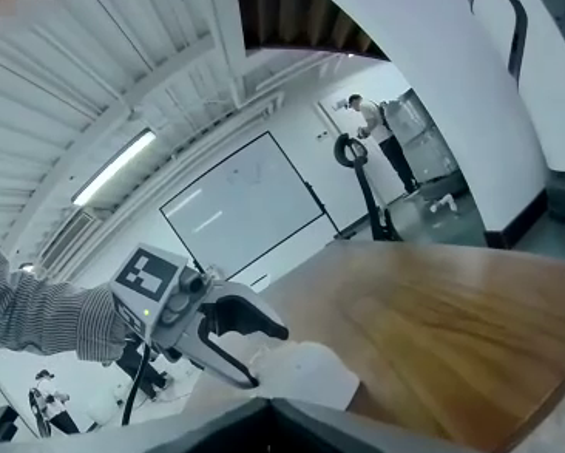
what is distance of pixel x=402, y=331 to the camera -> around 25.8 centimeters
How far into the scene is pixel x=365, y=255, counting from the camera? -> around 64.4 centimeters
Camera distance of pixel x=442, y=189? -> around 198.1 centimeters
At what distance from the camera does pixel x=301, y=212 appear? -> around 210.7 centimeters
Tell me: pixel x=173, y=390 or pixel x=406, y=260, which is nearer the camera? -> pixel x=406, y=260
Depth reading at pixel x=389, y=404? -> around 16.5 centimeters
